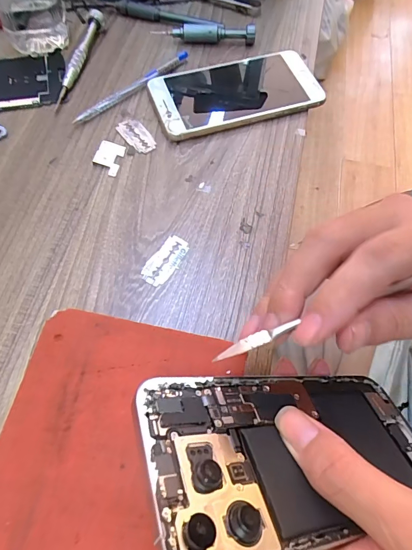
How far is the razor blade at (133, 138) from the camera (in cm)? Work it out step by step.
Edges: (123, 120), (150, 152)
Real size across the view ≈ 3.7 cm
Size in pixels = √((150 - 123)² + (152 - 120)²) = 42 px
Focal length ≈ 370 px
Depth = focal length · real size / size in pixels = 370 · 3.7 / 42 = 32.6 cm
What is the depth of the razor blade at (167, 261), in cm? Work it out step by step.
Edges: (184, 240), (147, 283)
Real size across the view ≈ 4.2 cm
Size in pixels = √((184 - 147)² + (283 - 240)²) = 57 px
Depth = focal length · real size / size in pixels = 370 · 4.2 / 57 = 27.3 cm
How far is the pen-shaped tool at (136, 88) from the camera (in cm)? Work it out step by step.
Edges: (74, 124), (187, 55)
Real size across the view ≈ 12.5 cm
Size in pixels = √((187 - 74)² + (124 - 55)²) = 132 px
Depth = focal length · real size / size in pixels = 370 · 12.5 / 132 = 35.0 cm
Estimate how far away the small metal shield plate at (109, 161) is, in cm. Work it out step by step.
Edges: (120, 145), (108, 175)
Real size across the view ≈ 2.8 cm
Size in pixels = √((120 - 108)² + (175 - 145)²) = 32 px
Depth = focal length · real size / size in pixels = 370 · 2.8 / 32 = 32.4 cm
